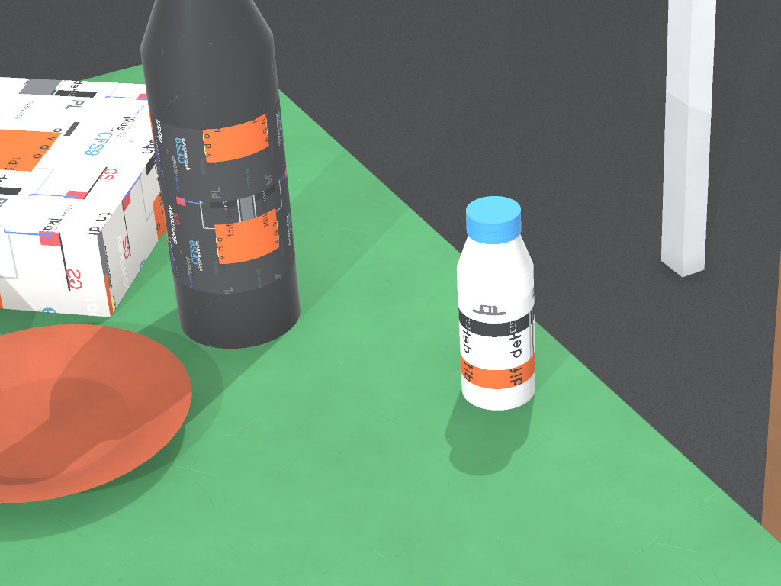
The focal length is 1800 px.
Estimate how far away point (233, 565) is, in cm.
93.0
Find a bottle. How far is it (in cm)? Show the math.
Pixel: (496, 307)
Edge pixels: (493, 196), (498, 409)
Size in the image = √((498 − 493)² + (409 − 196)²) = 213 px
Actual size ≈ 12.5 cm
Depth = focal length × actual size ÷ size in the image = 1800 × 12.5 ÷ 213 = 105.6 cm
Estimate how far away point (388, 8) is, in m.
3.709
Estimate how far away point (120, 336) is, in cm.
108.6
